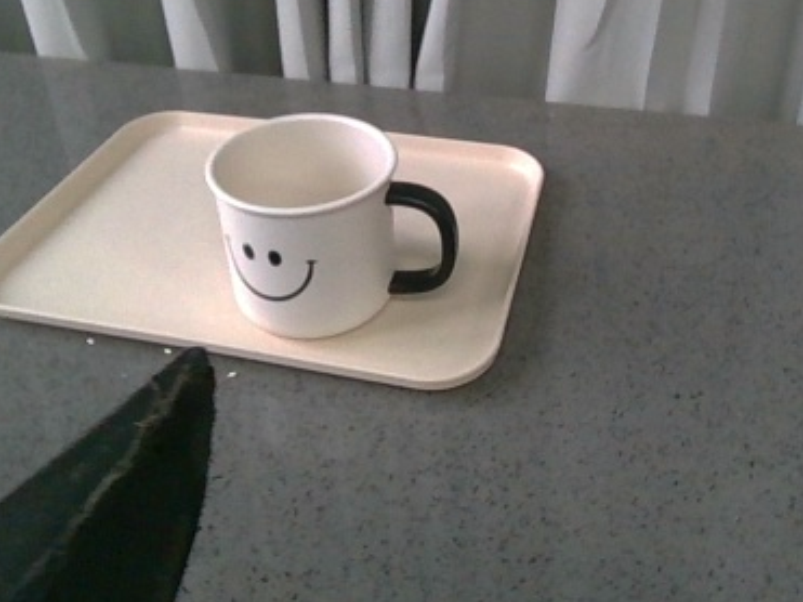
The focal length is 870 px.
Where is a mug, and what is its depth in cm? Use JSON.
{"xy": [304, 226], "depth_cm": 39.2}
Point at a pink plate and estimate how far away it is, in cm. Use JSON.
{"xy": [94, 250], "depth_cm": 51.3}
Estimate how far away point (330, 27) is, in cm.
68.4
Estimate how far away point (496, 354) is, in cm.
43.3
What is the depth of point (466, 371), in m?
0.42
